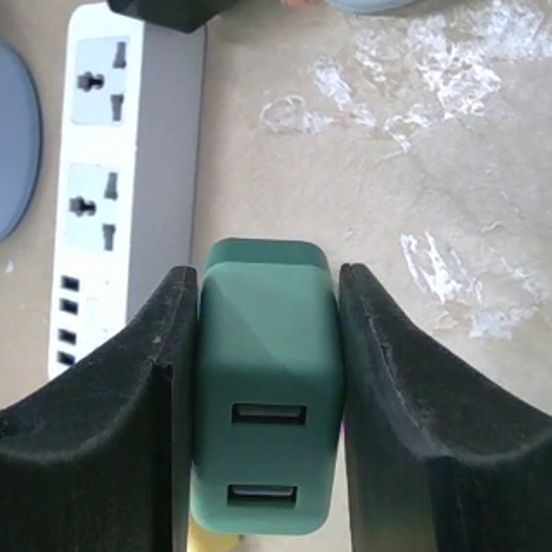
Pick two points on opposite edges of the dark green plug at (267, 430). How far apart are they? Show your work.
Physical size ≈ 5.1 cm
Opposite edges: (265, 534), (273, 242)
Apparent size = √((273 - 265)² + (534 - 242)²) = 292 px
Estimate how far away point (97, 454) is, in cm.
5.8
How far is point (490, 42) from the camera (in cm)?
22.3
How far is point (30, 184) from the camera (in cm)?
36.9
